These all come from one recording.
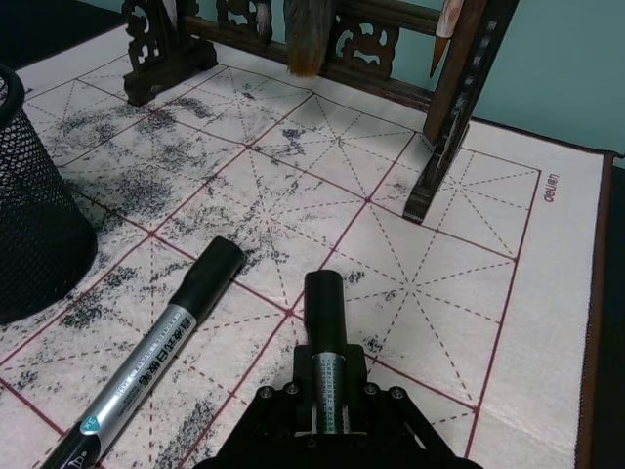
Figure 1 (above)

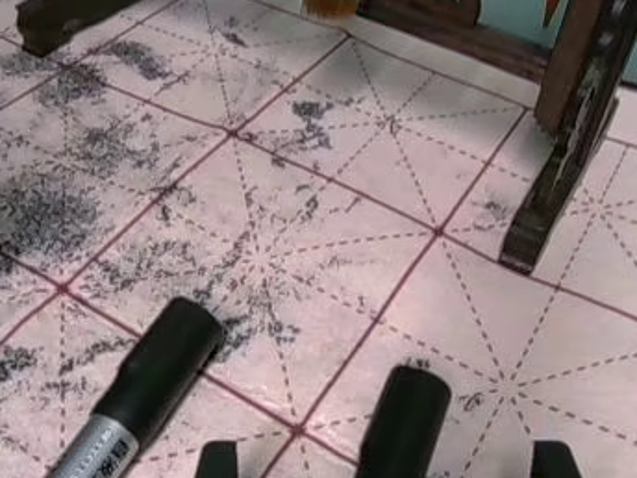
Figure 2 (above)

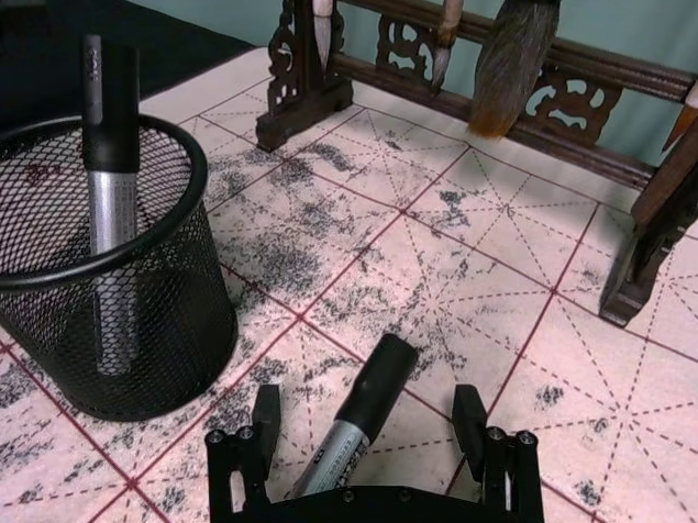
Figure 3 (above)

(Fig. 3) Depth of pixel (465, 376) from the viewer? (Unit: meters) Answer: 0.208
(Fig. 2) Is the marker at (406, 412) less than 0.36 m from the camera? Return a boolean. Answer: True
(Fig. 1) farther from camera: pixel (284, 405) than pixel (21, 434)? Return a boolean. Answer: False
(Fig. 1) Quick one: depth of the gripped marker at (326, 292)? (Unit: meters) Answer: 0.173
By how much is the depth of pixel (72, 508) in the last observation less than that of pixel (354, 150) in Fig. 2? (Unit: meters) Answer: 0.159
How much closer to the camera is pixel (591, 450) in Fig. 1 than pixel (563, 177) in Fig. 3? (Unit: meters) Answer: 0.153
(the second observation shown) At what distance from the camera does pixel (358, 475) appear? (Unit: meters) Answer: 0.206
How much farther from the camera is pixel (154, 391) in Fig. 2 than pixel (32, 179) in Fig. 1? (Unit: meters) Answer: 0.048
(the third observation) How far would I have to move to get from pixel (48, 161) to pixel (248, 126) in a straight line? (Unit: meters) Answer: 0.190
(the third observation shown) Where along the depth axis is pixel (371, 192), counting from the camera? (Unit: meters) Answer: 0.298
